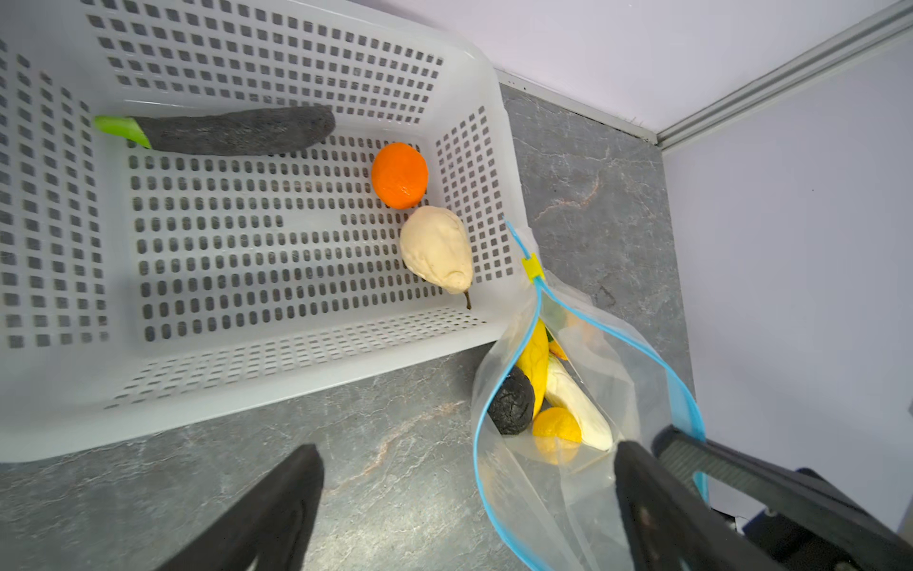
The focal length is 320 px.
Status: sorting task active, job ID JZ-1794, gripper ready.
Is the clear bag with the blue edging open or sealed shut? Open at the top
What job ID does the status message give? The job ID is JZ-1794.
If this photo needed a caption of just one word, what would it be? Produce
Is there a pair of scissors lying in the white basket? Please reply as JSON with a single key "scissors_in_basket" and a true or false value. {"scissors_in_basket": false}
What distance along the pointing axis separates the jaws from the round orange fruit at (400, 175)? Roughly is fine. 263 millimetres
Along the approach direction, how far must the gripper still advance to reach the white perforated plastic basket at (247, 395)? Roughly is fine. 80 millimetres
